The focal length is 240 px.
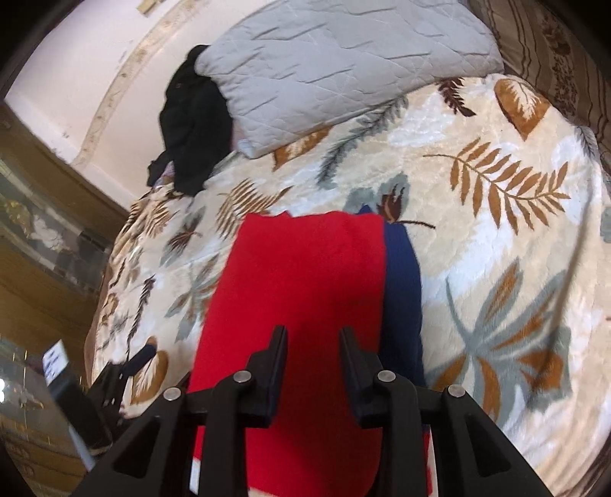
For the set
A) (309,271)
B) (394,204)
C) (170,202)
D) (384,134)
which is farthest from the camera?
(170,202)

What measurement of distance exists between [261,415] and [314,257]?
141 mm

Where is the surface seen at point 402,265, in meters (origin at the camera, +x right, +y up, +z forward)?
(0.070, 0.003, 0.168)

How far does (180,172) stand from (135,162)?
72.2 cm

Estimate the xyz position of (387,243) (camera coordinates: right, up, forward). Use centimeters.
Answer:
(6.1, 2.1, 17.9)

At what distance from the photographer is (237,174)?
440 millimetres

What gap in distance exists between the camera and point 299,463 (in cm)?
10.7

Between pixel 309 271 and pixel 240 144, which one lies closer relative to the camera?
pixel 309 271

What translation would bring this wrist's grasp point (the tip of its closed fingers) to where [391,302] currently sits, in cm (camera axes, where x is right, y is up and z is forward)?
(5.4, 1.4, 2.4)

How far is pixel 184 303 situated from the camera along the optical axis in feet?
1.122

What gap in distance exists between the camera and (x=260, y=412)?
6.6 centimetres

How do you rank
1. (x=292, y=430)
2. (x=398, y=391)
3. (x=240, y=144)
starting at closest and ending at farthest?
(x=398, y=391)
(x=292, y=430)
(x=240, y=144)

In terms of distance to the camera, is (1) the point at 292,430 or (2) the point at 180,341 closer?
(1) the point at 292,430

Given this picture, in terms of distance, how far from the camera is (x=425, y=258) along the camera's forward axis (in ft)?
0.622

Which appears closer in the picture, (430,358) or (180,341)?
(430,358)

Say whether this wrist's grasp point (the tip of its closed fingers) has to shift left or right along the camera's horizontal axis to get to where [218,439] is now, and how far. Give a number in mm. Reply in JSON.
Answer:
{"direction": "left", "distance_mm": 26}

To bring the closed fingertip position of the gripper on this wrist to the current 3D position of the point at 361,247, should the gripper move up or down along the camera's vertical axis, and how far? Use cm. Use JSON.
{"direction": "up", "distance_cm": 5.4}

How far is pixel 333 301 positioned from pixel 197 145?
56.3cm

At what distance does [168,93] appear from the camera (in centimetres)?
52.6

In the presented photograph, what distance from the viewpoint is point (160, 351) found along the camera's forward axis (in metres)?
0.315

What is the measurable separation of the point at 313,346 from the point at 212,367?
89 millimetres

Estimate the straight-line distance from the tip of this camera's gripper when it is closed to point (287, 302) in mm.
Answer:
52

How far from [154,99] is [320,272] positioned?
41.22 inches

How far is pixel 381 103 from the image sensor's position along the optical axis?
303 millimetres

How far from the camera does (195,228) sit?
17.34 inches

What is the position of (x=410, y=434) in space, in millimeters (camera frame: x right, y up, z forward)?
(28, -45, 49)

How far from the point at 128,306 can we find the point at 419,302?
24.77 inches
